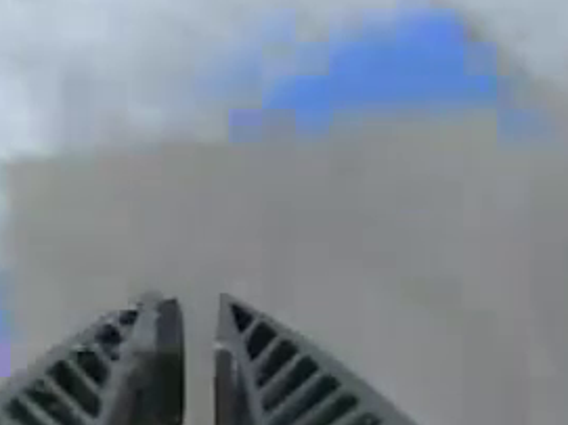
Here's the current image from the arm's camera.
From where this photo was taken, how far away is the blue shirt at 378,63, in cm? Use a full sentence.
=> The blue shirt at 378,63 is at a depth of 30.2cm.
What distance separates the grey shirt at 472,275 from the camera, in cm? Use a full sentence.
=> The grey shirt at 472,275 appears at a camera distance of 28.1cm.
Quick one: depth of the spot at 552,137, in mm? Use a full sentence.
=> Relative to the camera, the spot at 552,137 sits at a depth of 295mm.
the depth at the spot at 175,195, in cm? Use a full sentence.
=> Relative to the camera, the spot at 175,195 sits at a depth of 28.1cm.
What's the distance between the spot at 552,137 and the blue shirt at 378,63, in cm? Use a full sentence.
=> A straight line from the spot at 552,137 to the blue shirt at 378,63 would be 5.8cm long.
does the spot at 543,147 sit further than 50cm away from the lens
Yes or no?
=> no
